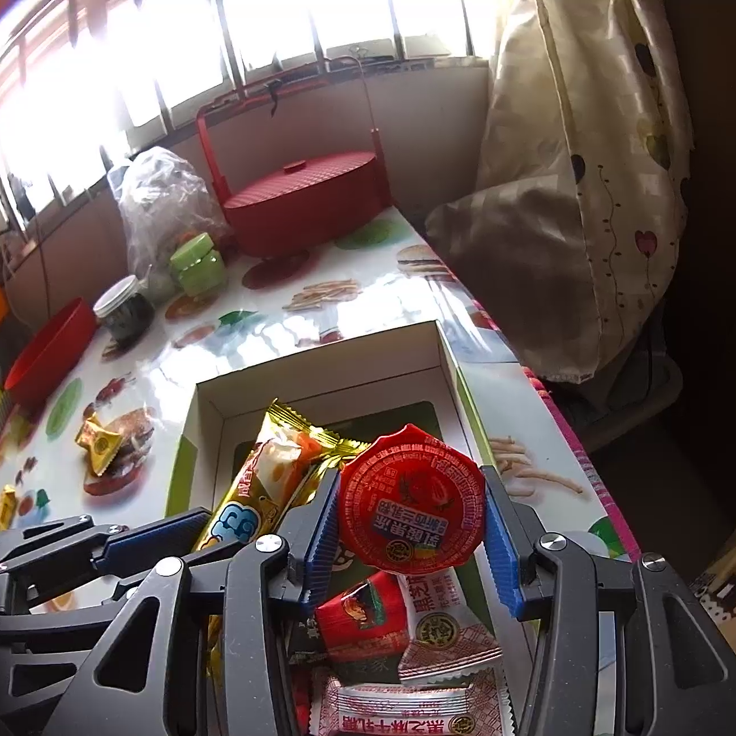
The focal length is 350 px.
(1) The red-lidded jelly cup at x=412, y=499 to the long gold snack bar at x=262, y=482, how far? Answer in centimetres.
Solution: 6.2
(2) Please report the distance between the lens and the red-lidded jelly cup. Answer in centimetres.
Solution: 10.0
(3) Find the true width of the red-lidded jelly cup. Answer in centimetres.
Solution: 4.5
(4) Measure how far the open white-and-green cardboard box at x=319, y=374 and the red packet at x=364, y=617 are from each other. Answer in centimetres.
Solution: 12.9
